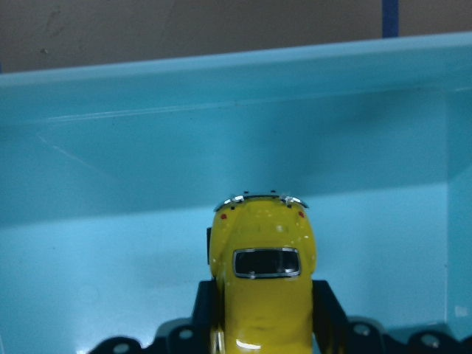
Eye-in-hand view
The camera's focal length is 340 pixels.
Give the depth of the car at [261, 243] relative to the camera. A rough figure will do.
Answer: 0.14 m
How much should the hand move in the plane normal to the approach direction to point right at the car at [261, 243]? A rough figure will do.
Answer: 0.00 m to the left, 0.03 m up
